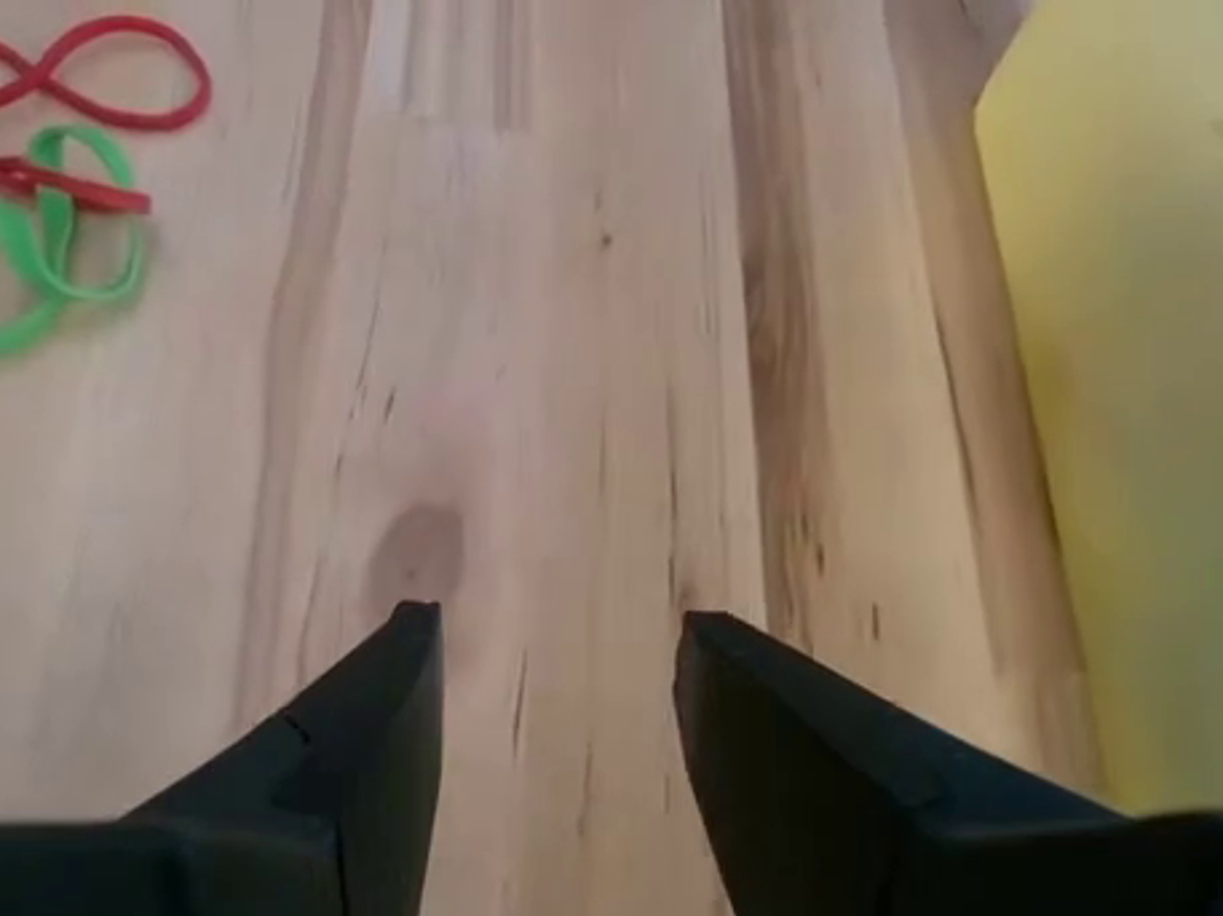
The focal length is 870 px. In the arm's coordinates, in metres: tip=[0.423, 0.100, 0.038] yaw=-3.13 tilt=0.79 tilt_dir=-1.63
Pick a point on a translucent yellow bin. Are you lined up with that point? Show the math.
Translucent yellow bin: at (1152, 116)
Where the gripper would land if lowered vertically: (530, 698)
Offset right in the picture ≈ 0.108 m
Offset up in the picture ≈ 0.096 m
Picture right, in the arm's axes = (cos(yaw), sin(yaw)) = (cos(-3.13), sin(-3.13)) = (-1.000, -0.012)
Picture up, in the arm's axes = (-sin(yaw), cos(yaw)) = (0.012, -1.000)
Move = offset right * picture right + offset up * picture up = 0.108 * (-1.000, -0.012) + 0.096 * (0.012, -1.000) = (-0.107, -0.097) m
New position = tip + move = (0.423, 0.100) + (-0.107, -0.097) = (0.316, 0.003) m
Distance to move = sqrt((-0.107)^2 + (-0.097)^2) = 0.144 m
Lined up (within 0.02 m)? 0.144 >= 0.02, so no
